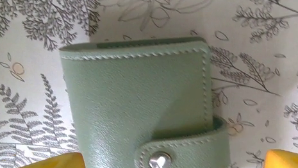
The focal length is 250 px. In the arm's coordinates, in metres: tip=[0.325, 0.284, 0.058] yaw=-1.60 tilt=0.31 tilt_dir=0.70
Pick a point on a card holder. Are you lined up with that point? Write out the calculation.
Card holder: at (145, 108)
Spot straight below the gripper: (183, 139)
Gap right in the image ≈ -0.017 m
Gap up in the image ≈ 0.013 m
Image right, in the arm's axes = (cos(yaw), sin(yaw)) = (cos(-1.60), sin(-1.60)) = (-0.029, -1.000)
Image up, in the arm's axes = (-sin(yaw), cos(yaw)) = (1.000, -0.029)
Move = gap right × image right + gap up × image up = -0.017 × (-0.029, -1.000) + 0.013 × (1.000, -0.029) = (0.013, 0.017) m
New position = tip + move = (0.325, 0.284) + (0.013, 0.017) = (0.338, 0.301) m
Length of the move = √(0.013² + 0.017²) = 0.021 m
Lined up (within 0.02 m)? 0.021 ≥ 0.02, so no
